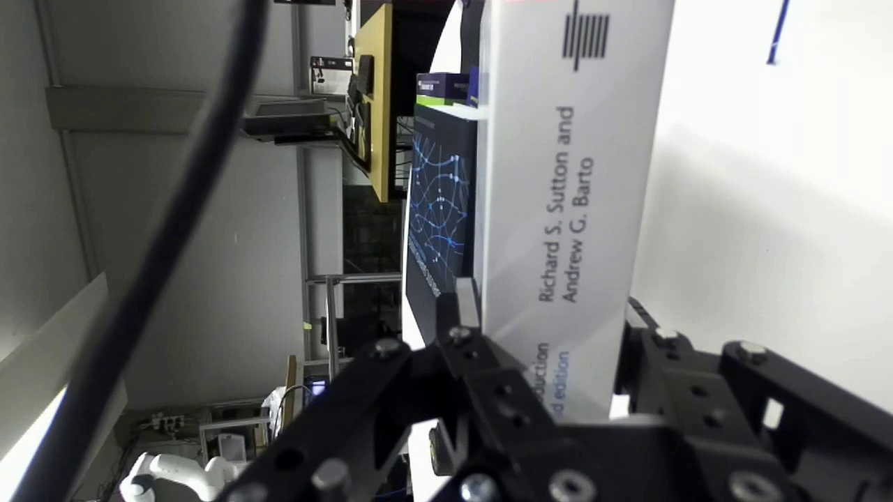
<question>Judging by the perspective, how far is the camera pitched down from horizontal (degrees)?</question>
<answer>15</answer>
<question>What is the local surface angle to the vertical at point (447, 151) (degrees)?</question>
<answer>88</answer>
